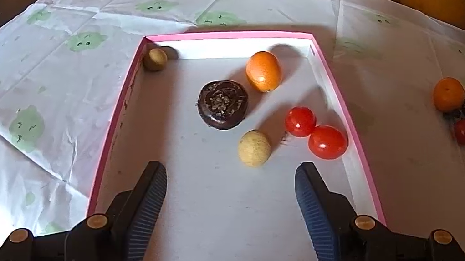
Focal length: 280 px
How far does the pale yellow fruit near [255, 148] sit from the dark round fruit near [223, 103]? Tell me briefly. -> I'd say 1.9 inches.
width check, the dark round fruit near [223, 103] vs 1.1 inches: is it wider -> yes
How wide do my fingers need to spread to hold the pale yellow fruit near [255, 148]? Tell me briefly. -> About 1.0 inches, judging by the image.
